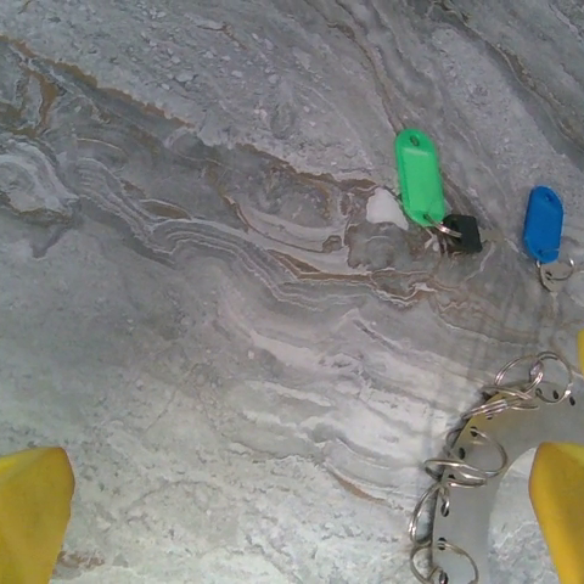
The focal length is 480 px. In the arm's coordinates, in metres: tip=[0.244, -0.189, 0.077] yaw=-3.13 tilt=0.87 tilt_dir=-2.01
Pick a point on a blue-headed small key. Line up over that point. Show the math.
Blue-headed small key: pixel (544, 219)
Spot straight below the gripper: (204, 463)
Error right in the picture ≈ 0.170 m
Error up in the picture ≈ 0.117 m
Picture right, in the arm's axes = (cos(yaw), sin(yaw)) = (cos(-3.13), sin(-3.13)) = (-1.000, -0.012)
Picture up, in the arm's axes = (-sin(yaw), cos(yaw)) = (0.012, -1.000)
Move = error right × picture right + error up × picture up = 0.170 × (-1.000, -0.012) + 0.117 × (0.012, -1.000) = (-0.169, -0.119) m
Goal = tip + move = (0.244, -0.189) + (-0.169, -0.119) = (0.075, -0.308) m
Length of the move = √((-0.169)² + (-0.119)²) = 0.207 m
Lined up already (within 0.02 m)? 0.207 ≥ 0.02, so no
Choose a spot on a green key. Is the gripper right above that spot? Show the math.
Green key: pixel (420, 179)
Spot straight below the gripper: (204, 463)
Error right in the picture ≈ 0.090 m
Error up in the picture ≈ 0.120 m
Picture right, in the arm's axes = (cos(yaw), sin(yaw)) = (cos(-3.13), sin(-3.13)) = (-1.000, -0.012)
Picture up, in the arm's axes = (-sin(yaw), cos(yaw)) = (0.012, -1.000)
Move = error right × picture right + error up × picture up = 0.090 × (-1.000, -0.012) + 0.120 × (0.012, -1.000) = (-0.089, -0.121) m
Goal = tip + move = (0.244, -0.189) + (-0.089, -0.121) = (0.155, -0.310) m
Length of the move = √((-0.089)² + (-0.121)²) = 0.150 m
Lined up (within 0.02 m)? 0.150 ≥ 0.02, so no
